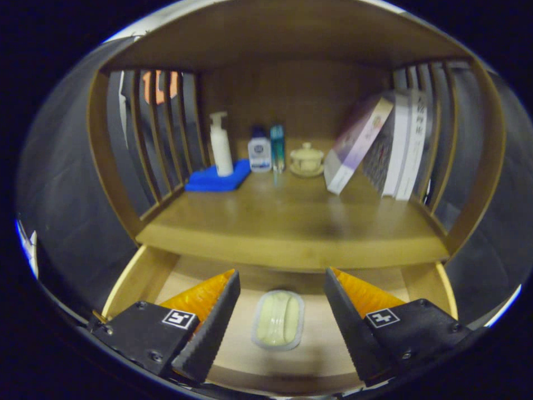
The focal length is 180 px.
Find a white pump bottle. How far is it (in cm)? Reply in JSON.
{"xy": [221, 146], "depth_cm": 41.9}
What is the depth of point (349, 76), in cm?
32.5
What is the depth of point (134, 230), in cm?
25.4
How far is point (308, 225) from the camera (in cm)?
28.7
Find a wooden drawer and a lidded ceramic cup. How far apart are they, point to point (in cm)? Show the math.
Wooden drawer: at (141, 277), depth: about 23.1 cm
Lidded ceramic cup: at (306, 160), depth: about 41.2 cm
Difference in the image plane: about 41.1 cm
Depth difference = 41.2 - 23.1 = 18.1 cm
Total distance = sqrt(difference in the image plane^2 + depth difference^2) = sqrt(41.1^2 + 18.1^2) = 44.9 cm
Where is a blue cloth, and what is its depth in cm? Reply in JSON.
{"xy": [216, 179], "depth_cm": 40.7}
